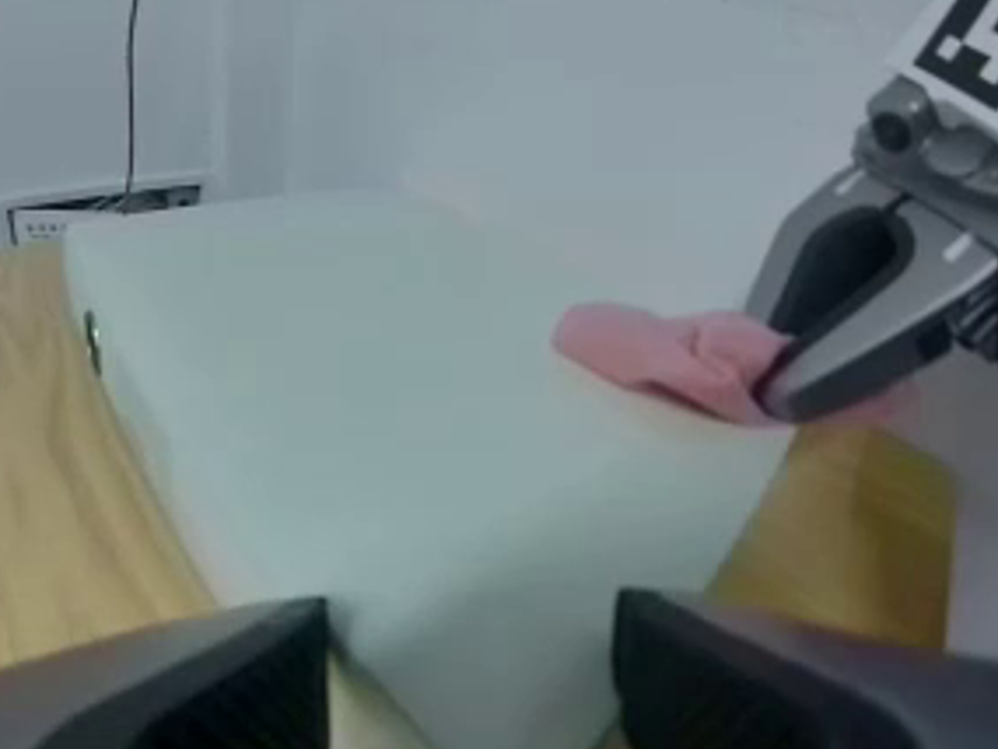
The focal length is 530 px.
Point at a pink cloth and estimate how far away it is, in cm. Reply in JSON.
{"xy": [705, 362], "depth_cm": 19.2}
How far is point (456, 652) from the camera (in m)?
0.09
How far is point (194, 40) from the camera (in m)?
0.64
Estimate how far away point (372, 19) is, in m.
0.58
